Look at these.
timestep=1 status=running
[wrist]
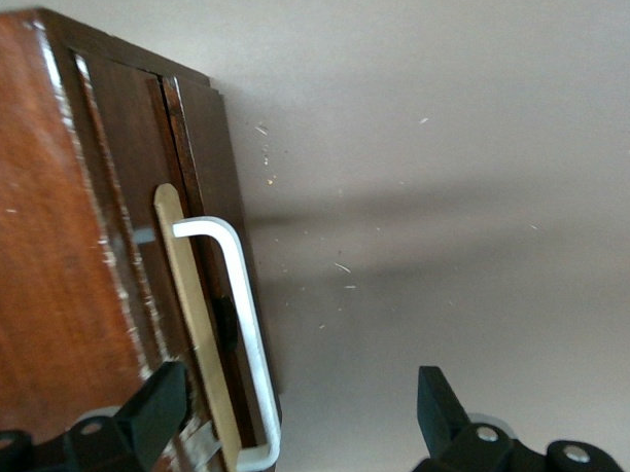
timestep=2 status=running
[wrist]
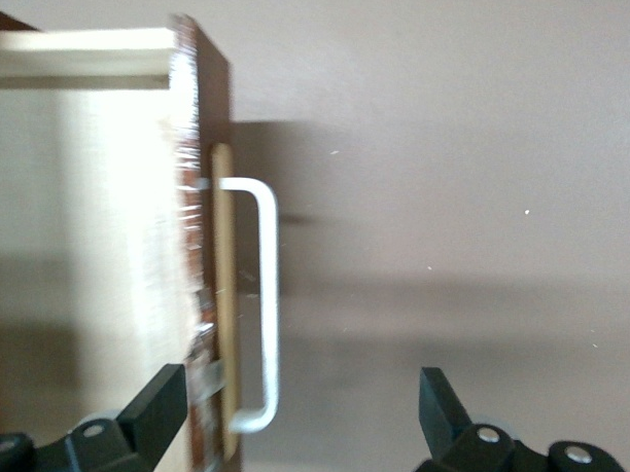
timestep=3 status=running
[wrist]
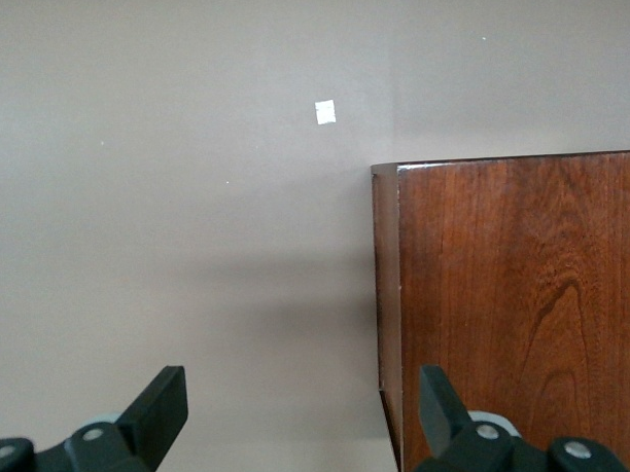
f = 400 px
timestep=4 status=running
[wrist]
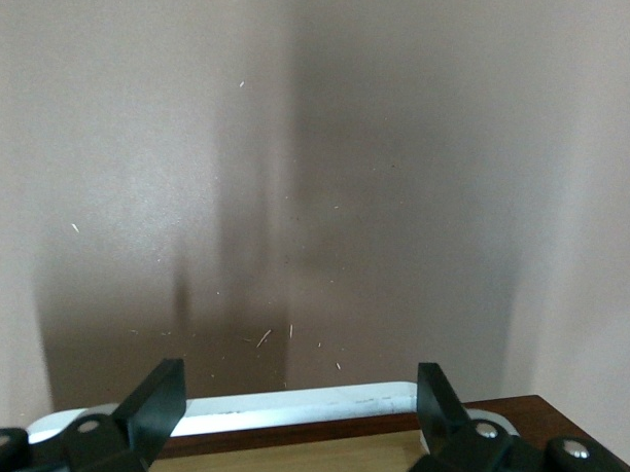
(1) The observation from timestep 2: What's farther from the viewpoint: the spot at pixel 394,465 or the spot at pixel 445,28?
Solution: spot at pixel 394,465
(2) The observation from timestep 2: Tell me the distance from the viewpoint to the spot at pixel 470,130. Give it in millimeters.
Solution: 366
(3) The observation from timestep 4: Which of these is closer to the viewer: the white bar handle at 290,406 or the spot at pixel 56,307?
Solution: white bar handle at 290,406
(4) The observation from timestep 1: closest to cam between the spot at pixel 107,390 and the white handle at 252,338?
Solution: spot at pixel 107,390
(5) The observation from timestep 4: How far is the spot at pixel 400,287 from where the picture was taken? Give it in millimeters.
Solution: 314
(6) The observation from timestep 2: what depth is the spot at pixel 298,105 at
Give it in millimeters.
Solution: 379
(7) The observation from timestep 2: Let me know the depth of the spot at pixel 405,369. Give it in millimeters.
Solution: 400
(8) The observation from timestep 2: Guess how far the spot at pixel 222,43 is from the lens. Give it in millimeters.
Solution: 379
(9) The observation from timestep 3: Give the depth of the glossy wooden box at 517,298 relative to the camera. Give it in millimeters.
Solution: 366
